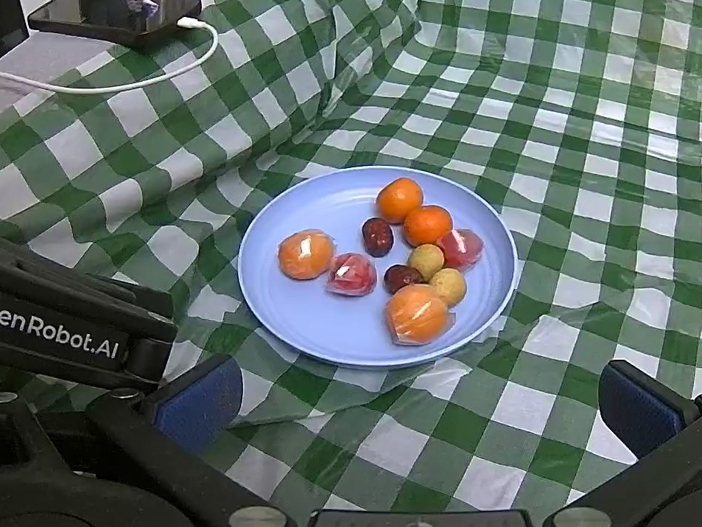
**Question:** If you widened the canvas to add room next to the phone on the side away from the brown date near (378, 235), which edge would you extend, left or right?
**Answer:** left

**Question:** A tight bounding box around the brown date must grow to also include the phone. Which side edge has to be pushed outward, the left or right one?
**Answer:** left

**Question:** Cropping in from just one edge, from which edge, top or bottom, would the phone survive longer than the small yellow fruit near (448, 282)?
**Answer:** bottom

